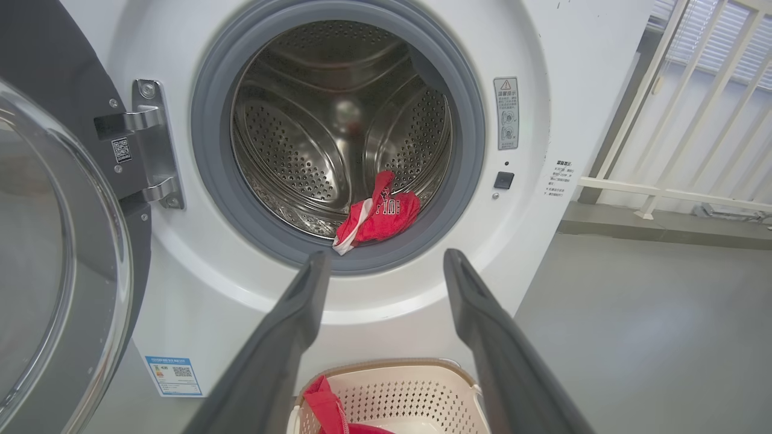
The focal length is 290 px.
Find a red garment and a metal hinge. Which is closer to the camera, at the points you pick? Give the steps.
Red garment: at (382, 216), depth ≈ 45.4 cm
Metal hinge: at (146, 121), depth ≈ 28.0 cm
Comparison: 28.0 < 45.4
Answer: metal hinge
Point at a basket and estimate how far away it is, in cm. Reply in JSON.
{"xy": [414, 395], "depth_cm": 53.5}
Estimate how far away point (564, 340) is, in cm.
80.1
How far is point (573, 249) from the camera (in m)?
1.28
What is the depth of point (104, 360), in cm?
20.4
